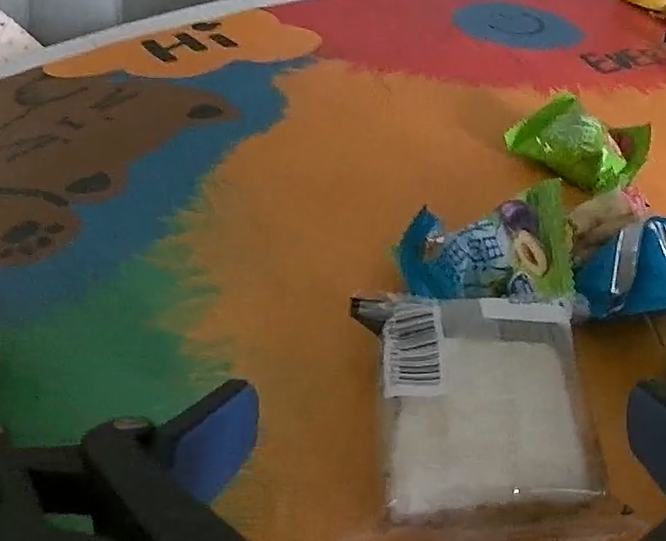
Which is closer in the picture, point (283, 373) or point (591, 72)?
point (283, 373)

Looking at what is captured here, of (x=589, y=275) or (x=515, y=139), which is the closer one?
(x=589, y=275)

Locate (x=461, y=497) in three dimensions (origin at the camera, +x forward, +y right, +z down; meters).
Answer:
(0.146, 0.029, 0.054)

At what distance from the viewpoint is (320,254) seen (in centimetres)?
24.1

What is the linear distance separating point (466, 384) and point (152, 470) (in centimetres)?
9.9

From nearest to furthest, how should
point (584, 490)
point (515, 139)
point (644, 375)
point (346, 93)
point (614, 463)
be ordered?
point (584, 490) → point (614, 463) → point (644, 375) → point (515, 139) → point (346, 93)

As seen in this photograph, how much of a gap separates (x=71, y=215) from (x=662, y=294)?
0.222 meters

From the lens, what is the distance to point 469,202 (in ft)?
0.875

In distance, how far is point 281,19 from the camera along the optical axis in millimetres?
417

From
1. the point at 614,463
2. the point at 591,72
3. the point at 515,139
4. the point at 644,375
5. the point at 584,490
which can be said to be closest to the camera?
the point at 584,490

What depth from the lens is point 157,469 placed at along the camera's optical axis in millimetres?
87

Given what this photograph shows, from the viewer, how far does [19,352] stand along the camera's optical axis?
0.661ft

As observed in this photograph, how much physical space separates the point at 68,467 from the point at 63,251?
0.166 meters

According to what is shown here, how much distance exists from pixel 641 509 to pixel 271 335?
0.405 feet

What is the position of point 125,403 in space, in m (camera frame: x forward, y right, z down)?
(0.188, -0.063, 0.040)

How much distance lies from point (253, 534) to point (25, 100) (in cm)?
27.8

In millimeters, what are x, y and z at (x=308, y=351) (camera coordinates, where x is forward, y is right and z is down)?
(206, -8, 25)

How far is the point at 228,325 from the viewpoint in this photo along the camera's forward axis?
0.214 m

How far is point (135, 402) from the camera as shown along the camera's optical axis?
18.9cm

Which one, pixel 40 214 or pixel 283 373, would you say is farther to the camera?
pixel 40 214

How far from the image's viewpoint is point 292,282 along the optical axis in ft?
0.752

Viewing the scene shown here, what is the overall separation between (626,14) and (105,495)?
531 mm

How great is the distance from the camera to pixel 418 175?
28.1 centimetres
